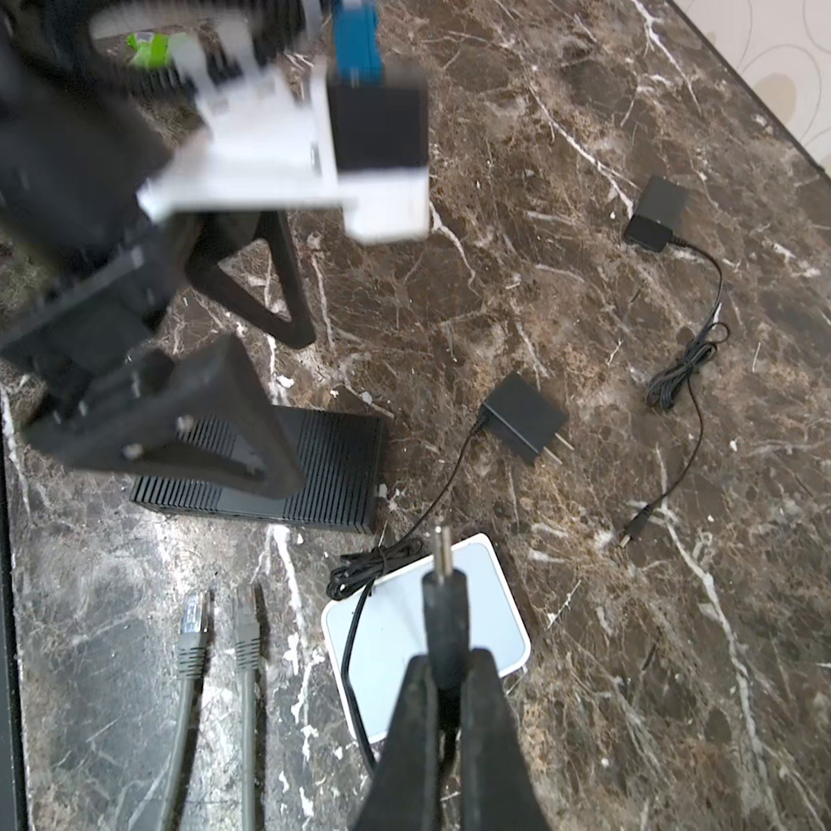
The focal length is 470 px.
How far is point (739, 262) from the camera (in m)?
0.40
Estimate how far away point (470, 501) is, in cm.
30.9
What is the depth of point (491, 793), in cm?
6.2
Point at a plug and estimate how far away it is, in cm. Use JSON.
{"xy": [518, 413], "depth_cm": 30.7}
